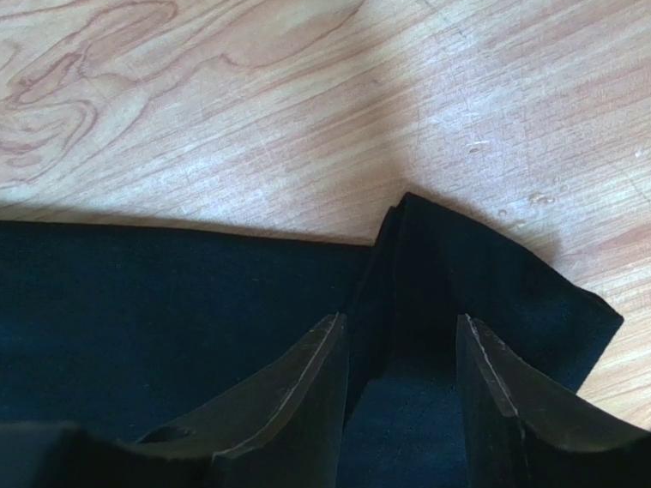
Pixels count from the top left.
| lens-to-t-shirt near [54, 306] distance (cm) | 19 |
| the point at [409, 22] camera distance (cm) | 16 |
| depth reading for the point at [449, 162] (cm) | 17 |
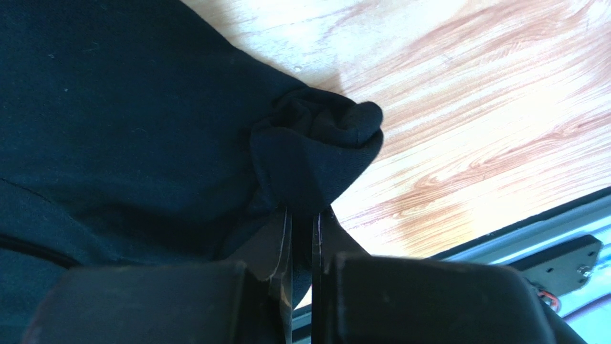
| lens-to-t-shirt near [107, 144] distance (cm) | 13 |
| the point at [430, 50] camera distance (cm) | 15 |
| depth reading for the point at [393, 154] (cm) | 18 |
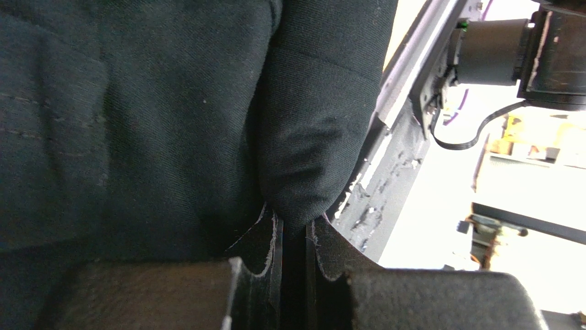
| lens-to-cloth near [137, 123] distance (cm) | 9 |
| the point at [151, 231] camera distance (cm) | 11 |
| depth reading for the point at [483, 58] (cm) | 29 |
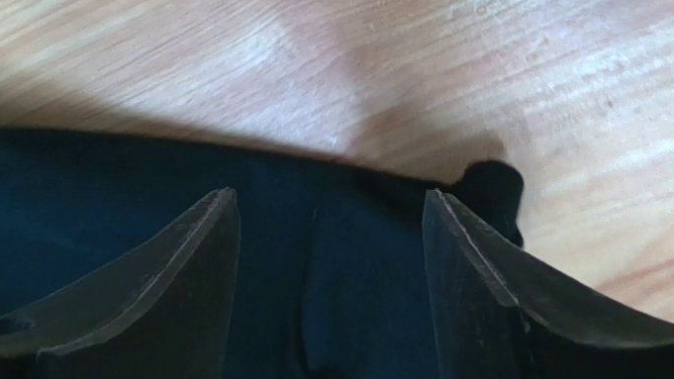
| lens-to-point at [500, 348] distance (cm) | 8 |
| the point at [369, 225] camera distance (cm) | 22 |
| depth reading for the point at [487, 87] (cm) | 20 |
